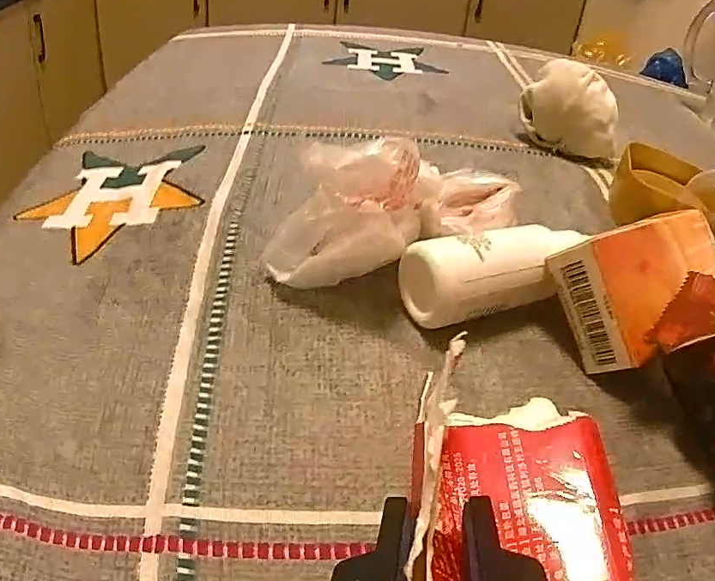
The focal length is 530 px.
Give the 3D distance separating the spot at x=177, y=401 and the spot at x=512, y=189. In m, please.
0.148 m.
Estimate the camera's range to the spot at x=656, y=76. In m, please.
0.800 m.
Are the camera and the spot at x=512, y=189 more than 0.1 m apart? Write 1 for yes and 0 for no.
1
Depth difference? the spot at x=698, y=93 vs. the spot at x=609, y=217. In m, please.
0.202 m.
what is distance of the spot at x=335, y=105 to the camera
In m, please.
0.340 m.
Depth reading at the spot at x=438, y=5? In m, please.
1.328 m.
